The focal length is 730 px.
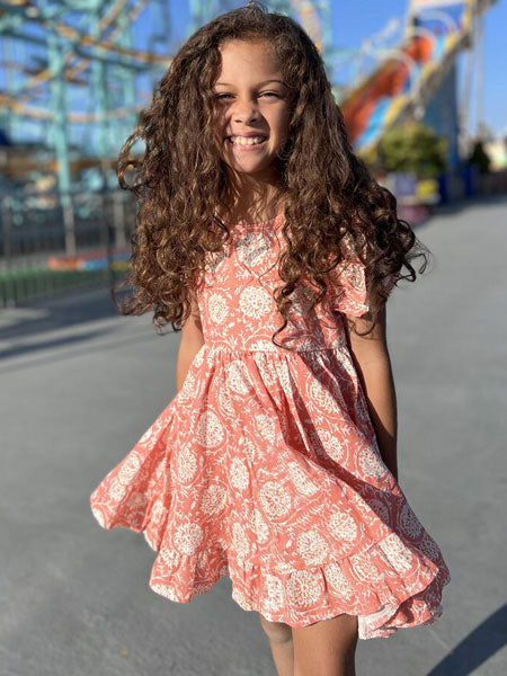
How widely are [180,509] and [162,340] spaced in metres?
4.83

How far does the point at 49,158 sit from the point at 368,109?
10.6 meters

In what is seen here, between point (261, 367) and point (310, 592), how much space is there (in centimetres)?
44

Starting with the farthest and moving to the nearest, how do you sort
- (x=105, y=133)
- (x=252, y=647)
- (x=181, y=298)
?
(x=105, y=133)
(x=252, y=647)
(x=181, y=298)

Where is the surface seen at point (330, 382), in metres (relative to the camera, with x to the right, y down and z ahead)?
(0.16, 0.09, 1.49)

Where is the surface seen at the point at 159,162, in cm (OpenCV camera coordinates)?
(-21, -40, 166)

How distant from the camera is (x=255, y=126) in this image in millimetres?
1467

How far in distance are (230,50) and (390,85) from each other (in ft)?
85.3

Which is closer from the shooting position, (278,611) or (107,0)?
(278,611)

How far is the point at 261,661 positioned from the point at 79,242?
26.9ft

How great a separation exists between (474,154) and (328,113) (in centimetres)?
3342

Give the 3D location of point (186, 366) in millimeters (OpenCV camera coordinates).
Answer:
(-163, 70, 1784)

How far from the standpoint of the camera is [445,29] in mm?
29875

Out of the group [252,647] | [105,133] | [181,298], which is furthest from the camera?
[105,133]

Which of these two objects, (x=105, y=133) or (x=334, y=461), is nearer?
(x=334, y=461)

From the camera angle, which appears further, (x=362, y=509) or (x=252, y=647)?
(x=252, y=647)

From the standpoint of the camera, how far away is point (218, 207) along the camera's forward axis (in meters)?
1.58

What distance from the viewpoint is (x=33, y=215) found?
29.3 ft

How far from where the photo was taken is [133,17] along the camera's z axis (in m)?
25.4

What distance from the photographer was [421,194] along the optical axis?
70.5ft

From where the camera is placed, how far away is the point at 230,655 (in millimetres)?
2238

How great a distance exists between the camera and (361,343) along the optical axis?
4.98 ft

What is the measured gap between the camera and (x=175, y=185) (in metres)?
1.60
